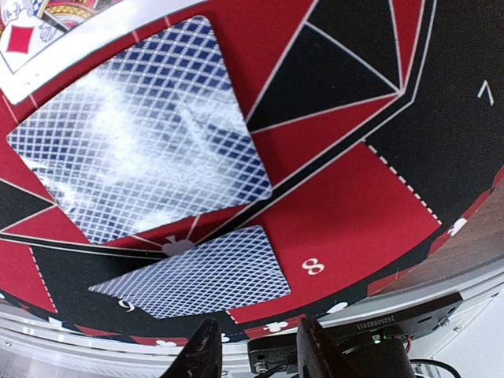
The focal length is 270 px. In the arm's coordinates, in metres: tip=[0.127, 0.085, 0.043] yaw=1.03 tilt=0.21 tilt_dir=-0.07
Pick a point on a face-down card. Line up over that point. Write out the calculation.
Face-down card: at (201, 272)
Where the gripper would land: (251, 268)
Error right in the picture ≈ -0.023 m
Error up in the picture ≈ 0.001 m
Picture right, in the arm's axes = (cos(yaw), sin(yaw)) = (cos(1.03), sin(1.03)) = (0.515, 0.857)
Picture up, in the arm's axes = (-sin(yaw), cos(yaw)) = (-0.857, 0.515)
Move = error right · picture right + error up · picture up = -0.023 · (0.515, 0.857) + 0.001 · (-0.857, 0.515) = (-0.013, -0.019) m
Target = tip + move = (0.127, 0.085) + (-0.013, -0.019) = (0.114, 0.066) m
Length of the move = √((-0.013)² + (-0.019)²) = 0.023 m
Lined up to begin with (within 0.02 m)? 0.023 ≥ 0.02, so no
